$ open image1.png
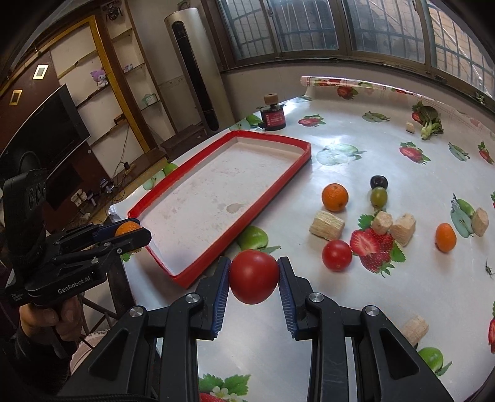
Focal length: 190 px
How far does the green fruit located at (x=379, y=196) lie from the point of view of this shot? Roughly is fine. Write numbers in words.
eight inches
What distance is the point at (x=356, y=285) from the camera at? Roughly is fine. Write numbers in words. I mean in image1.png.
six inches
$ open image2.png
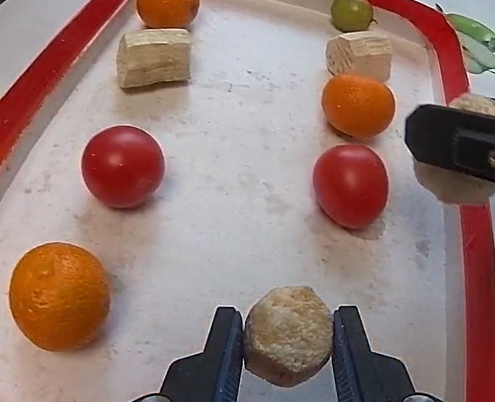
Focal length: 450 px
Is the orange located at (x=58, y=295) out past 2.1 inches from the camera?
yes
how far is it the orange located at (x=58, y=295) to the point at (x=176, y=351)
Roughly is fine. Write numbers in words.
two inches
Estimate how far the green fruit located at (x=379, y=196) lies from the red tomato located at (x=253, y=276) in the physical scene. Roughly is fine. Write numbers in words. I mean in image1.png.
eight inches
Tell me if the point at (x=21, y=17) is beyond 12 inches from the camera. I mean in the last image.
no
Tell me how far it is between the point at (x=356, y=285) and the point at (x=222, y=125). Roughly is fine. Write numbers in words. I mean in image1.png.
eighty-two inches
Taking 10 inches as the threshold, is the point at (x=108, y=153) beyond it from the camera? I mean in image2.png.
no
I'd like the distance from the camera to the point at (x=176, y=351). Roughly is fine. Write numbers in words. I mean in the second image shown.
six inches
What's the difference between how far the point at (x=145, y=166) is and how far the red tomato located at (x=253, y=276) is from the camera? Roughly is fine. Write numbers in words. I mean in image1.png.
fifty-nine inches
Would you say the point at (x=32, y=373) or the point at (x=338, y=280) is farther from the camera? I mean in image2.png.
the point at (x=338, y=280)
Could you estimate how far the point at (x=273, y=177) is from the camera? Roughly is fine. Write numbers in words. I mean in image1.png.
twelve inches
